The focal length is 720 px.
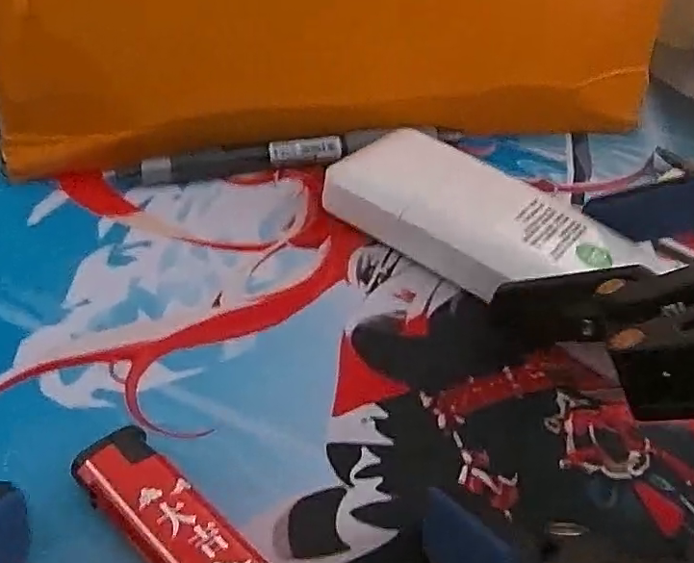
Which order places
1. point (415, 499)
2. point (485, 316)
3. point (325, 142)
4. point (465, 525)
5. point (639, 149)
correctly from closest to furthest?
point (465, 525) < point (415, 499) < point (485, 316) < point (325, 142) < point (639, 149)

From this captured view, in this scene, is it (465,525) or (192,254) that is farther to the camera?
(192,254)

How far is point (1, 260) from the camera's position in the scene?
0.215 meters

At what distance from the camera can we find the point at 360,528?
0.518 feet

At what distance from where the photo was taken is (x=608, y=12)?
286 mm

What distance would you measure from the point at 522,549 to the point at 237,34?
0.200 meters

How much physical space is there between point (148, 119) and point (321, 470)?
0.147 m

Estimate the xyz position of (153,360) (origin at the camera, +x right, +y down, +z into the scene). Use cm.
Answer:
(-5.3, 2.2, 19.1)

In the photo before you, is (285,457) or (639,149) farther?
(639,149)

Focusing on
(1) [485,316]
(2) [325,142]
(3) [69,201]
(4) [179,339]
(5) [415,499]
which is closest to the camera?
(5) [415,499]

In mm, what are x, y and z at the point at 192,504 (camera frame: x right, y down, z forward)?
(-32, 48, 145)

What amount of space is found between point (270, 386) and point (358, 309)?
0.041 m

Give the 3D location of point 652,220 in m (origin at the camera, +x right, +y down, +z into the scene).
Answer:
(0.105, -0.021, 0.231)

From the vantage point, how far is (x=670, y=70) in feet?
1.418

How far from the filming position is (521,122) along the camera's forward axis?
0.309 metres

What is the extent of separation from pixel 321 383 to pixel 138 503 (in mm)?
64

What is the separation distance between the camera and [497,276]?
0.216 m

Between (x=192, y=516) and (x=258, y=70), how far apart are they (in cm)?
16.6

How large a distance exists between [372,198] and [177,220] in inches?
2.63

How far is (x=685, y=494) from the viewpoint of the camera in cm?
17.4

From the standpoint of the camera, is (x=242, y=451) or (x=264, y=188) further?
(x=264, y=188)

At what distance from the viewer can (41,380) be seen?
180 mm

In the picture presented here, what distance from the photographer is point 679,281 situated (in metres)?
0.151
